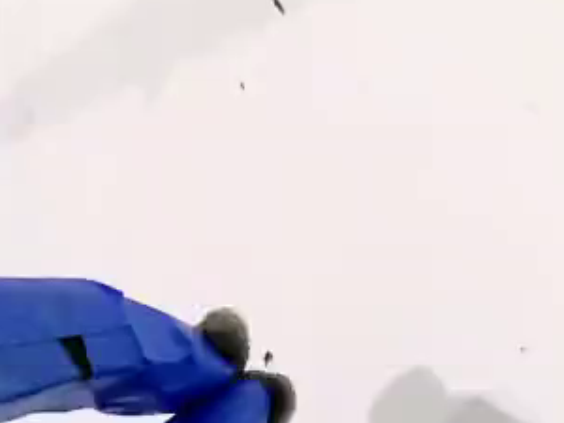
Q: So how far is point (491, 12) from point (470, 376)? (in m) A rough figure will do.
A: ~0.06m
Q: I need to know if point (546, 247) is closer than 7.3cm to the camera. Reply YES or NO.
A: NO
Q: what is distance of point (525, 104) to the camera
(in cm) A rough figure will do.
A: ~13cm
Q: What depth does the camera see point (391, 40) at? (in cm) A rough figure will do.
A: ~16cm
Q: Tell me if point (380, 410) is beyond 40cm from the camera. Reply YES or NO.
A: NO
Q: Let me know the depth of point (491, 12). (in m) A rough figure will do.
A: ~0.14m
